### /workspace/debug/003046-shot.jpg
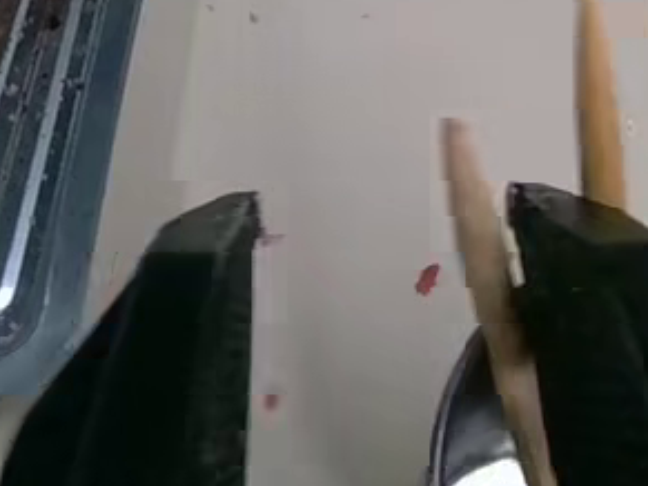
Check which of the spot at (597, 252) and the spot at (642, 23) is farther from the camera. the spot at (642, 23)
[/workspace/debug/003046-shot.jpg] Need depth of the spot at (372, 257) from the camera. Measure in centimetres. 20.0 cm
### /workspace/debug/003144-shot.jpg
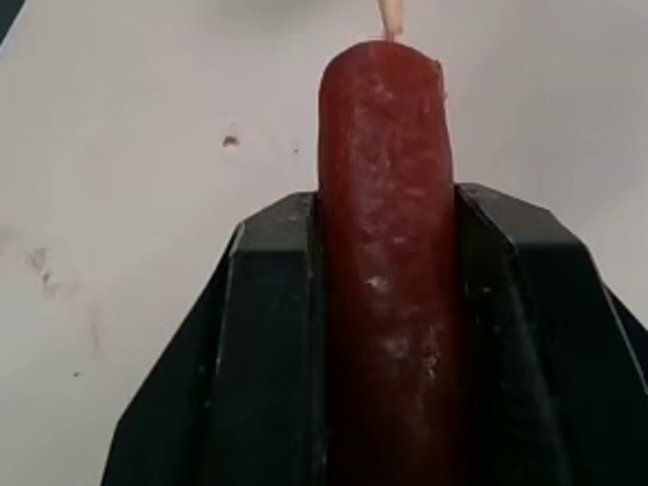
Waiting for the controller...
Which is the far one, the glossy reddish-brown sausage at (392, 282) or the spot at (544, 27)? the spot at (544, 27)
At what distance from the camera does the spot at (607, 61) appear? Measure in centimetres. 22.4 cm
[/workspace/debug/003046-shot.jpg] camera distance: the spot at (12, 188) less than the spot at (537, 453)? no
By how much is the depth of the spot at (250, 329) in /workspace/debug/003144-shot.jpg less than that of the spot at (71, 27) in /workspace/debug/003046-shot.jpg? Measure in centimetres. 13.9 cm
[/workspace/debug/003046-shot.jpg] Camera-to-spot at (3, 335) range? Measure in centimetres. 18.2 cm
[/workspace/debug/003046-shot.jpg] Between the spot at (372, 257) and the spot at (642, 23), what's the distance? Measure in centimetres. 10.9 cm
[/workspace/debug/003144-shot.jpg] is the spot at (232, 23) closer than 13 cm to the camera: no
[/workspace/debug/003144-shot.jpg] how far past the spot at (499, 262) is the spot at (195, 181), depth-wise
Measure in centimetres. 12.4 cm
